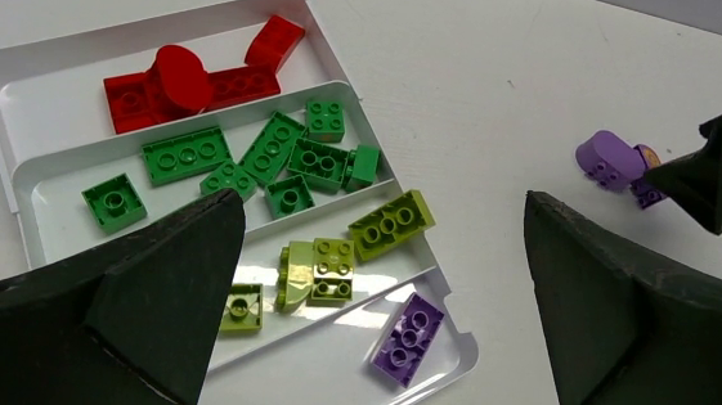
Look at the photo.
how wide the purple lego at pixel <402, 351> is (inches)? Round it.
1 in.

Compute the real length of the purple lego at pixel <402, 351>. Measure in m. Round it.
0.06 m.

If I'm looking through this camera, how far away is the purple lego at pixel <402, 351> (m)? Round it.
0.38 m.

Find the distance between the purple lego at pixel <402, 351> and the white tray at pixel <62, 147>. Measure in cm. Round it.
31 cm.

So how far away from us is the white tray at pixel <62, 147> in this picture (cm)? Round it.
39 cm.

